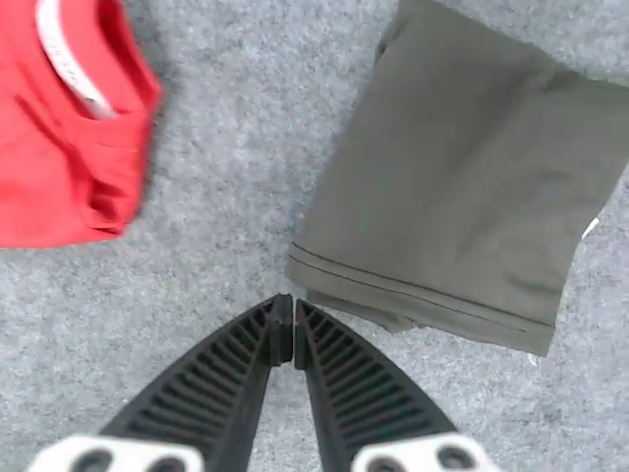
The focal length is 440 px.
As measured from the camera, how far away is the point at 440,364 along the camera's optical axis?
11.44 inches

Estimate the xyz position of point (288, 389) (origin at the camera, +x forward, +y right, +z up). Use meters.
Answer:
(0.280, -0.023, -0.097)

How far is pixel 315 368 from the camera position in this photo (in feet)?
0.342

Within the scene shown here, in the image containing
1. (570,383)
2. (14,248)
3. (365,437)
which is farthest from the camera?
(570,383)

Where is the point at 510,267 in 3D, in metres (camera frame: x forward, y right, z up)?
(0.248, 0.104, -0.017)

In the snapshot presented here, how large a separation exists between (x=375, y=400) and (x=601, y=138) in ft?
0.698

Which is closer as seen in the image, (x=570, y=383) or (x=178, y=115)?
(x=178, y=115)

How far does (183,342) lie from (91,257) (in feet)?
0.234

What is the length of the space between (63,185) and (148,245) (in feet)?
0.174

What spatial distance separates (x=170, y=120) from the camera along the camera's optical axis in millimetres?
240

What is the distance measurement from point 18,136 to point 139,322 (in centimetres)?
11.6

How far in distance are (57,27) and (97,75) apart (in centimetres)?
2.6

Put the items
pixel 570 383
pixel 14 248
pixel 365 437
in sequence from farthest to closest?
1. pixel 570 383
2. pixel 14 248
3. pixel 365 437

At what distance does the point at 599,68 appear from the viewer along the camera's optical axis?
26.3 cm

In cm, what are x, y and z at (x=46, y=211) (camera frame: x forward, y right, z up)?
(22.4, -14.0, 1.3)

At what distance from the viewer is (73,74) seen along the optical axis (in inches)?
8.18

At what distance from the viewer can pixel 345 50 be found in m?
0.244

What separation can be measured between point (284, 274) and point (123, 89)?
129 millimetres

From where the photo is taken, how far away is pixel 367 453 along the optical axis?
0.075 metres

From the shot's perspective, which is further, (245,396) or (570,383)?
(570,383)

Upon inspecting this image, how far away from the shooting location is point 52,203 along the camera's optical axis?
224mm

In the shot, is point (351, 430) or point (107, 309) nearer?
point (351, 430)

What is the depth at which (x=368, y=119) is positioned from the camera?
0.235 meters
